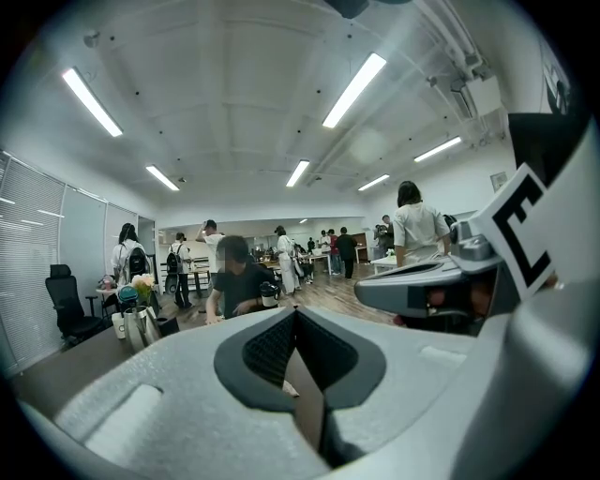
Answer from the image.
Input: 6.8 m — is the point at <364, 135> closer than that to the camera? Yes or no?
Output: Yes.
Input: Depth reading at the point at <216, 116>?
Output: 2.08 m.
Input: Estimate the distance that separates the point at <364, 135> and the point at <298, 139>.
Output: 1.60 m.
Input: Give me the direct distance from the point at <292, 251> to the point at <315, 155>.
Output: 2.77 m.
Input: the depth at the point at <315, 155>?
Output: 3.66 m.
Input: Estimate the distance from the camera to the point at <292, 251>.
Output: 3.41 m.
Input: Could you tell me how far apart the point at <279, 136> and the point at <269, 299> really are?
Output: 3.55 m.
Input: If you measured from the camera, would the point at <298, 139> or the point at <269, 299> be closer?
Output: The point at <269, 299>.
